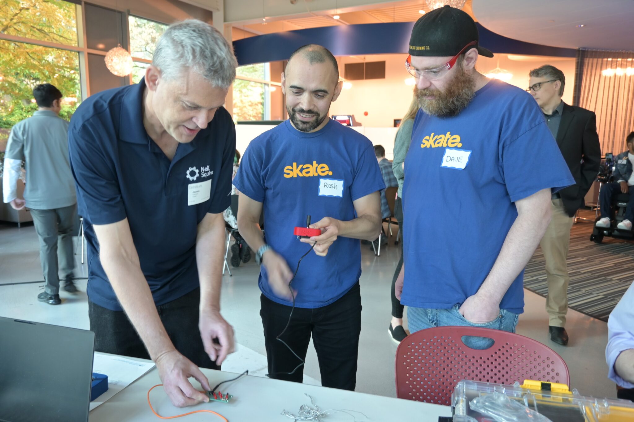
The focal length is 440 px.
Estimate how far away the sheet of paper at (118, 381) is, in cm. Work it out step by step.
Opposite edges: (93, 365), (154, 365)
Actual size ≈ 17.2 cm
Apparent size = 154 - 93 = 61 px
Depth = focal length × actual size / apparent size = 440 × 17.2 / 61 = 124.1 cm
